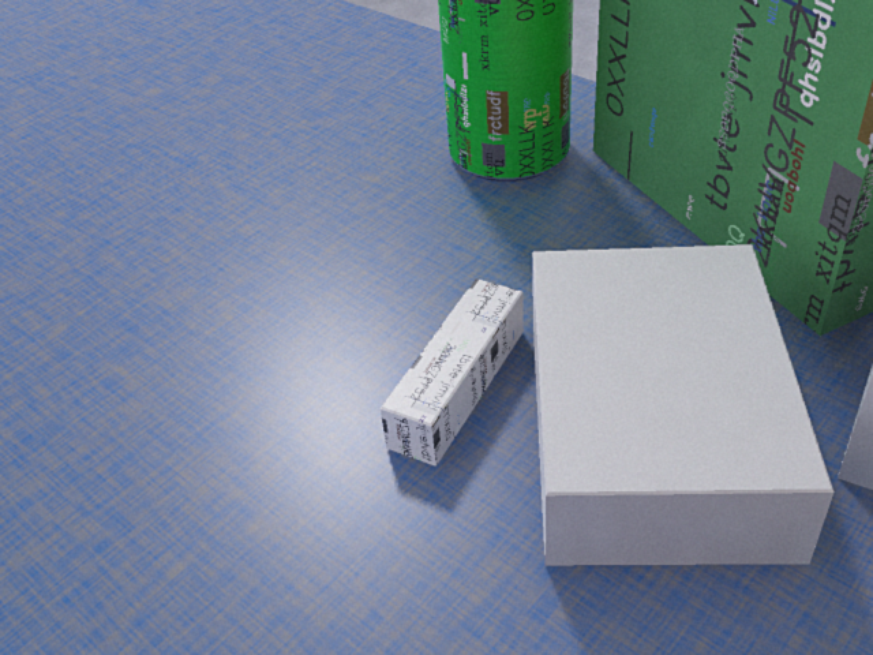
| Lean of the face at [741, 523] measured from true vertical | 0 deg |
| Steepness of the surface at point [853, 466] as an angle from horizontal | 90 deg |
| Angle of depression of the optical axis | 43 deg |
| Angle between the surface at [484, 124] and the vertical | 0 deg |
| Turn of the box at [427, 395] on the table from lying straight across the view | 62 deg |
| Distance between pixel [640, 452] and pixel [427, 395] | 8.6 cm |
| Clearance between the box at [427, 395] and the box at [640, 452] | 0.4 cm |
